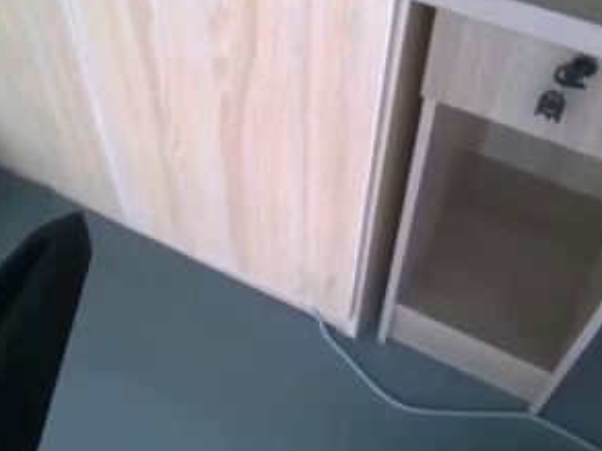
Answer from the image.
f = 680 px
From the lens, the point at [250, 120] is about 34.8 in away.
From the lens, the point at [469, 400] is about 45.0 in away.
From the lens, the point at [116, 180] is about 45.0 in away.
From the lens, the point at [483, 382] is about 45.8 in away.
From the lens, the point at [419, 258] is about 44.3 in away.
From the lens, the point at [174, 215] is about 44.6 in away.
